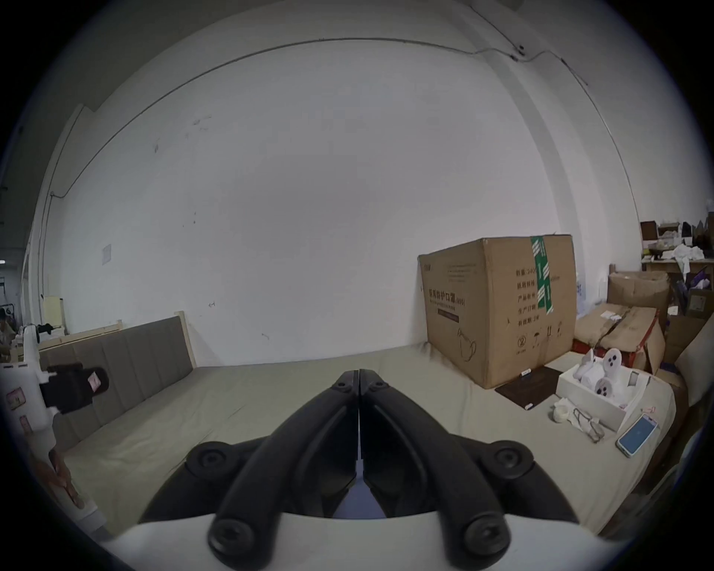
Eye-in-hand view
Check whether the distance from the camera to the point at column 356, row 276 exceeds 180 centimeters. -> No
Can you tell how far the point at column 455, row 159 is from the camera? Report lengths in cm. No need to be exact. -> 114
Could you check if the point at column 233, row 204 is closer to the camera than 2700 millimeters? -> Yes
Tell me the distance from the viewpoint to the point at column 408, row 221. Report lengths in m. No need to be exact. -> 1.14
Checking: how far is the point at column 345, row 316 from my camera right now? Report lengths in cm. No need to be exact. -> 114
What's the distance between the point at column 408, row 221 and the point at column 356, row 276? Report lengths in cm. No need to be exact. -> 43
